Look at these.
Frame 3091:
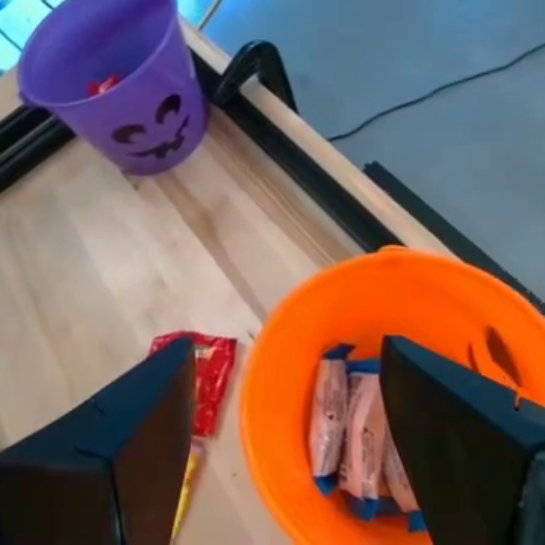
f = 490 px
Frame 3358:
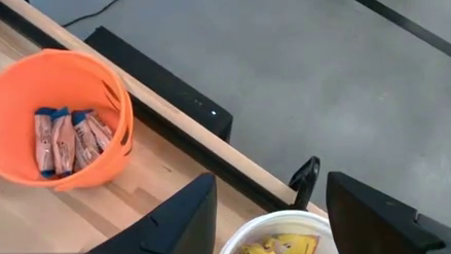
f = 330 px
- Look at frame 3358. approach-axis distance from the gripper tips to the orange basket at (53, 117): 28.8 centimetres
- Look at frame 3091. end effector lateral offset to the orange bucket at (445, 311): Right: 9.7 centimetres
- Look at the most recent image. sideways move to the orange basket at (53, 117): Left: 24.5 centimetres
